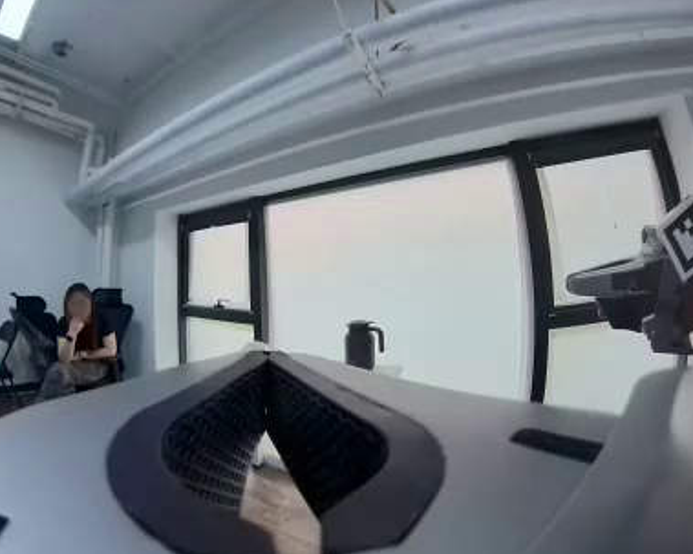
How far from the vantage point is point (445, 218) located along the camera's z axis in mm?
1578

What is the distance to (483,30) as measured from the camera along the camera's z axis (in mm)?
813

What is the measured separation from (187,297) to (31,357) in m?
1.54

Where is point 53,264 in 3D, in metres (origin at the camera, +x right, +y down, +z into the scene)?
(-2.759, 0.031, 1.741)

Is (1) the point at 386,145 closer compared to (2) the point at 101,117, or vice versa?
(1) the point at 386,145

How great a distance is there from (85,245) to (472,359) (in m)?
3.46

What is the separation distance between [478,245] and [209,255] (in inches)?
77.92

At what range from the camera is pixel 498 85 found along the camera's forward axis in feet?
3.68

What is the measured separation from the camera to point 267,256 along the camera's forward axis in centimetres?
197.4

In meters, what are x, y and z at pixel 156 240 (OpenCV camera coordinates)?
(-1.601, -0.262, 1.978)

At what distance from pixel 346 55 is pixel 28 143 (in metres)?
3.09

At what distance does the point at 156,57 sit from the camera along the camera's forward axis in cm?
158.0

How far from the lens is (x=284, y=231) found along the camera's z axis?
191.7cm

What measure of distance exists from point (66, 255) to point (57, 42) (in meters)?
2.02

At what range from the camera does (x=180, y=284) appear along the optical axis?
2223 millimetres

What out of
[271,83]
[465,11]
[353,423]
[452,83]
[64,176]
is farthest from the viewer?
[64,176]

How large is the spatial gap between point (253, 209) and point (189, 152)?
635 millimetres

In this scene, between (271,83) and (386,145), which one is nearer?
(271,83)

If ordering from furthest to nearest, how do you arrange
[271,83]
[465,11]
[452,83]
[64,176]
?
[64,176], [452,83], [271,83], [465,11]

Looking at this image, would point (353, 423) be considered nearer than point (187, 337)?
Yes

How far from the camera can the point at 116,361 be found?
1605 millimetres

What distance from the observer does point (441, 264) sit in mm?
1607

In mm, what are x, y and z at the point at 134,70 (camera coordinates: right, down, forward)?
(-1928, -1942, 1626)
